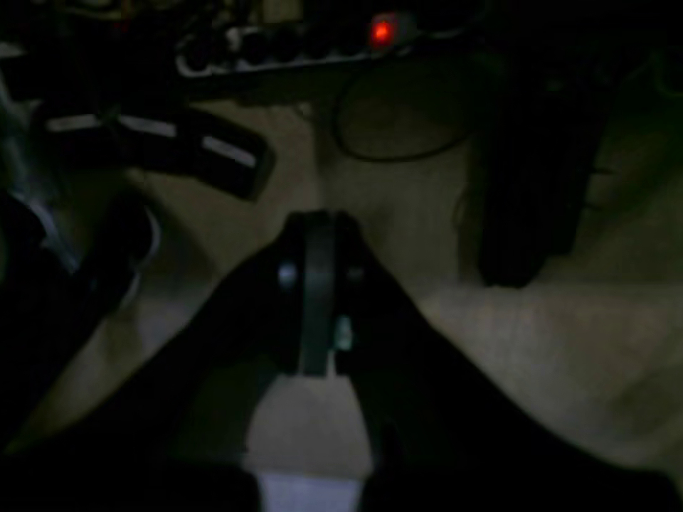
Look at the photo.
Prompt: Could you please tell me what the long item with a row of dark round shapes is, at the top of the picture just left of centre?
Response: It looks like a power strip.

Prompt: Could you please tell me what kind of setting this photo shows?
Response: A dimly lit floor

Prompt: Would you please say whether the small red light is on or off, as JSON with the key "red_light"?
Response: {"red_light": "on"}

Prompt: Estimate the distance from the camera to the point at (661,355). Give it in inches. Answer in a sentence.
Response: The distance between the lens and the point at (661,355) is 27.9 inches.

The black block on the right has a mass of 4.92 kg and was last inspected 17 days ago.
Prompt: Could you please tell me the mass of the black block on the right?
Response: The black block on the right has a mass of 4.92 kg.

